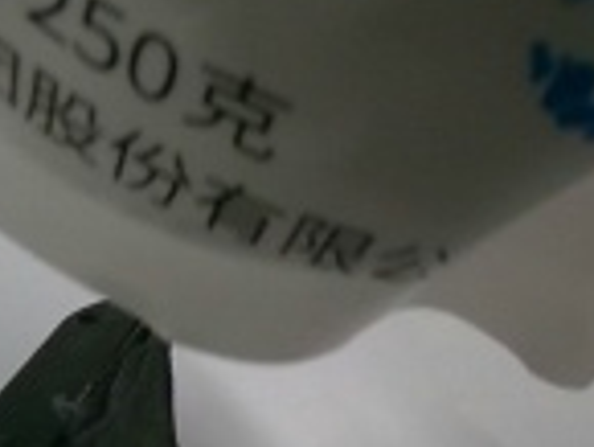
- Tell me how far into the scene point (x=26, y=342) sits, measured from the camera.
- About 15cm.
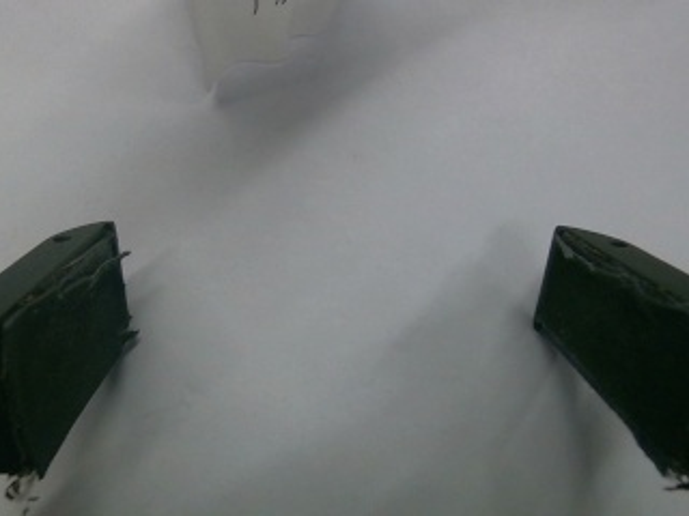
- Tell me how far into the scene point (x=343, y=78) sits, measured from the camera.
- About 13cm.
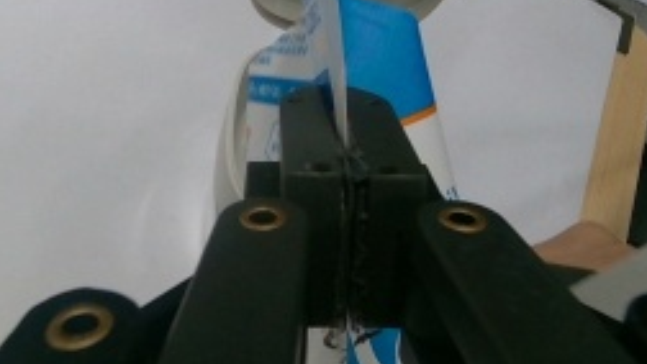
- Tell me how far into the scene point (x=430, y=326) sits, measured from the camera.
- About 8cm.
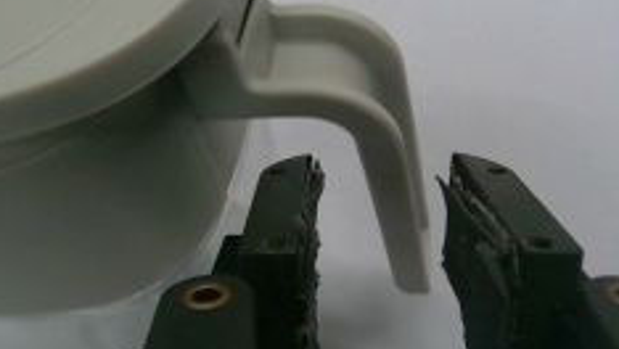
- Tell me how far into the scene point (x=80, y=189) sits, measured from the camera.
- About 8cm.
